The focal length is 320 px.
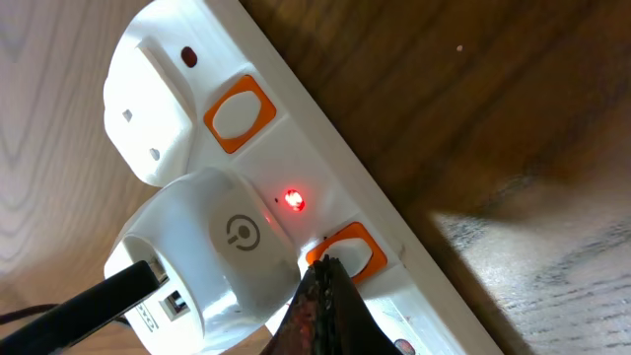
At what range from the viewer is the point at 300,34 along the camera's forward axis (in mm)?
102

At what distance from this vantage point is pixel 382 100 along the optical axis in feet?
0.31

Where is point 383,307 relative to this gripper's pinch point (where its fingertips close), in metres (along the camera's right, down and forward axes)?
(0.021, 0.004, 0.001)

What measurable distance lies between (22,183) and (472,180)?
38.9 centimetres

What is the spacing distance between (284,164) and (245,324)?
44mm

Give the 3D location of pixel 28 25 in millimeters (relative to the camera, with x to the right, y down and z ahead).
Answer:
(-172, -91, 192)

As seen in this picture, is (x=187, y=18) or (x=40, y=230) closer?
(x=187, y=18)

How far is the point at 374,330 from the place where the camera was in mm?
60

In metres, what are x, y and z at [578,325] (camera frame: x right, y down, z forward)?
(0.074, 0.042, 0.088)

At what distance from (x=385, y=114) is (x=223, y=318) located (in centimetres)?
7.1

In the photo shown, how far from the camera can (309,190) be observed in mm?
94

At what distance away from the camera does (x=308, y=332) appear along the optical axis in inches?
2.41

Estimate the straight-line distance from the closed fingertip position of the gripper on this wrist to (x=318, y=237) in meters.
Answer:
0.02

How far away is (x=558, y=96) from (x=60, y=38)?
9.19 inches

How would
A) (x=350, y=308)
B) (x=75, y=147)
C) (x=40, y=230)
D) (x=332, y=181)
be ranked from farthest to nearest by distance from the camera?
(x=40, y=230) → (x=75, y=147) → (x=332, y=181) → (x=350, y=308)

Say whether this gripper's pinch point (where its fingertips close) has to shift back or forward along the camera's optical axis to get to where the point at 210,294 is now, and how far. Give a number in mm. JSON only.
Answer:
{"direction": "back", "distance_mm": 20}

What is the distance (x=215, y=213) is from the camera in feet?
0.25

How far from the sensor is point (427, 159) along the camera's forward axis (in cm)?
9.4

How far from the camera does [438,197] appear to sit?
0.10 metres

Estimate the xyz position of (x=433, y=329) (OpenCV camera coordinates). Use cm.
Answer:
(3.5, 4.5, 9.2)

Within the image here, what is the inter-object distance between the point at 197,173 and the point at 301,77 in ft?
0.15

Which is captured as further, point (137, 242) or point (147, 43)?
point (147, 43)

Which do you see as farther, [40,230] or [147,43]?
[40,230]

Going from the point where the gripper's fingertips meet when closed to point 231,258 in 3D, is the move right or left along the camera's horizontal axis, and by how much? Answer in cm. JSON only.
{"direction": "left", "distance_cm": 1.9}

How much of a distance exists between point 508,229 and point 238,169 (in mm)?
81

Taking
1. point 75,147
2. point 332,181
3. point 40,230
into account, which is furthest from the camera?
point 40,230

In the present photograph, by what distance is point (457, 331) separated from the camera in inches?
3.67
